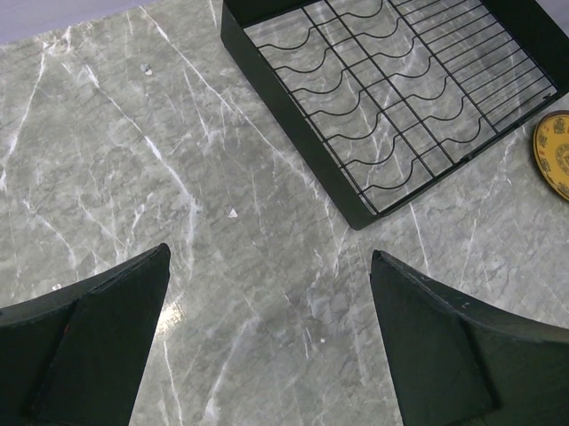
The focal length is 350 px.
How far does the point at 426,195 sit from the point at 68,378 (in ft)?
1.367

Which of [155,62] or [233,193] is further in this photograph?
[155,62]

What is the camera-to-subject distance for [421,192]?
38.0 cm

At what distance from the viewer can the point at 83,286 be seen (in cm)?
9.9

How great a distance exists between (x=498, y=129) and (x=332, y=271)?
30.5 cm

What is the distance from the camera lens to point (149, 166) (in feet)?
1.208

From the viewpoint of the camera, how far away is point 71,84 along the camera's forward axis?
0.378m

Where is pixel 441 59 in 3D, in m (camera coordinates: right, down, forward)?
(0.217, -0.214, 0.473)

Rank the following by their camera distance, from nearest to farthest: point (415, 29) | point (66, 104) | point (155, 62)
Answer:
1. point (66, 104)
2. point (155, 62)
3. point (415, 29)

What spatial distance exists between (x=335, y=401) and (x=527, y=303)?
26.2cm

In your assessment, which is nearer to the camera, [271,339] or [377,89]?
[271,339]

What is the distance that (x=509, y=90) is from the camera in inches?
19.15

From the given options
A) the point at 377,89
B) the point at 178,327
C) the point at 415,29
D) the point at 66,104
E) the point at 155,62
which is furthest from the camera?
the point at 415,29

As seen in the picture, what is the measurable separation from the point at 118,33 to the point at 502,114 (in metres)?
0.504

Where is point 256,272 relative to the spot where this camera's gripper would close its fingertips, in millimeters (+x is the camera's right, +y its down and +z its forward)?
(-22, 42, 208)

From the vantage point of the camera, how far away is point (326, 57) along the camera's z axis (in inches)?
17.18

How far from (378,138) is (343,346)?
0.248 m

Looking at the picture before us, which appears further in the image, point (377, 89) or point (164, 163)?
point (377, 89)

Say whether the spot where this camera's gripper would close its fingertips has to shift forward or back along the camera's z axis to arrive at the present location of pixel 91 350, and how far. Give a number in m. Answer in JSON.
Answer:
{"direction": "back", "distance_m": 0.059}

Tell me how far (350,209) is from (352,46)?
0.235 m

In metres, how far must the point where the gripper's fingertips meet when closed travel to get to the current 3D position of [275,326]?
0.217

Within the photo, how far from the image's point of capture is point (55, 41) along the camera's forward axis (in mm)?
389

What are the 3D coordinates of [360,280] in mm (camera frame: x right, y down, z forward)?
(84, 70, 377)

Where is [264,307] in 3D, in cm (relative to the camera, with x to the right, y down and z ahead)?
(-1.9, 9.3, 34.9)

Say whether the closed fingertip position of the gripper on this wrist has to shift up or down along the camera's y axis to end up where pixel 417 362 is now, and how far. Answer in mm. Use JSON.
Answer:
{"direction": "down", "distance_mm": 24}

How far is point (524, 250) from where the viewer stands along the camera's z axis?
43.0 centimetres

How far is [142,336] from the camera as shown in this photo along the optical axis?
0.122 m
